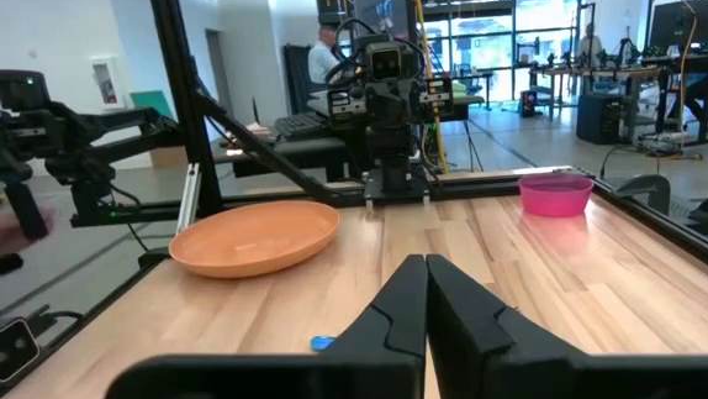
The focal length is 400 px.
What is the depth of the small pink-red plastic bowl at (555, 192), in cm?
61.4
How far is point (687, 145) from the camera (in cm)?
409.3
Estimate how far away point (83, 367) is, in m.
0.377
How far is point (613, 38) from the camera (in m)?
5.086
